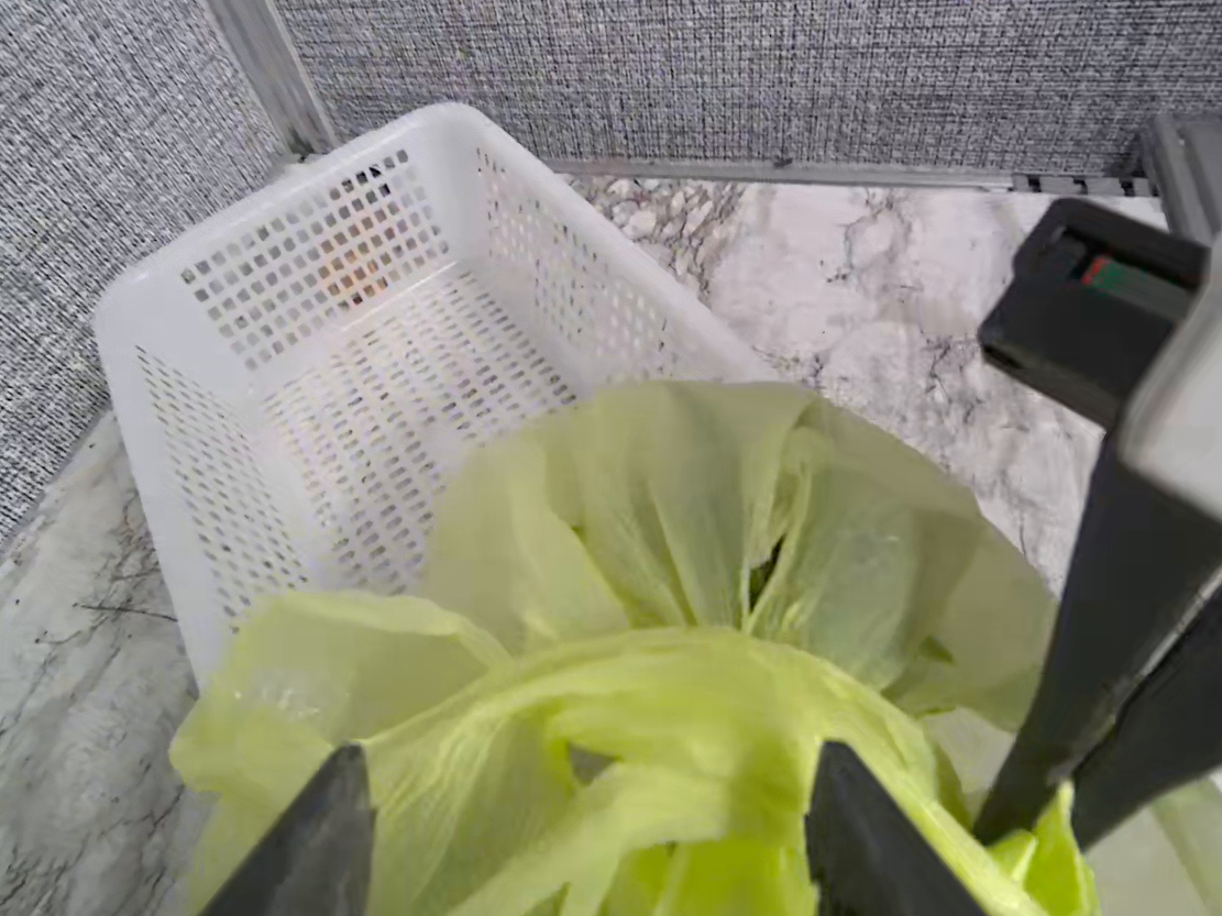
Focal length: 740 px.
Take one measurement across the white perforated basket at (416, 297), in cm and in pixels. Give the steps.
Real span ≈ 25.9 cm
Edge pixels: (143, 501), (609, 225)
Span in the image = √((609 − 143)² + (501 − 225)²) = 542 px
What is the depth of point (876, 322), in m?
0.464
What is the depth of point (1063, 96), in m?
0.530
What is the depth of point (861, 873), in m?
0.074
